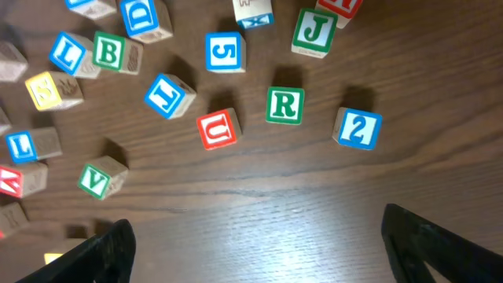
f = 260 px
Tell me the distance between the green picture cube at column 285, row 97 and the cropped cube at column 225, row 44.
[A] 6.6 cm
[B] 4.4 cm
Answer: [A] 6.6 cm
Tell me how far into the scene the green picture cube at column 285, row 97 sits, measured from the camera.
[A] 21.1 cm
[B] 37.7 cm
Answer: [A] 21.1 cm
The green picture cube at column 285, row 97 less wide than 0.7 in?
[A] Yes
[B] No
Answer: [B] No
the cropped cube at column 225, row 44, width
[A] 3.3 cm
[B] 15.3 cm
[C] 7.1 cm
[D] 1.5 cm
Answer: [A] 3.3 cm
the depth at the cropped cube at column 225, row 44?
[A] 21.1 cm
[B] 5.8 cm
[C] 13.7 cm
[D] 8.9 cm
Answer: [A] 21.1 cm
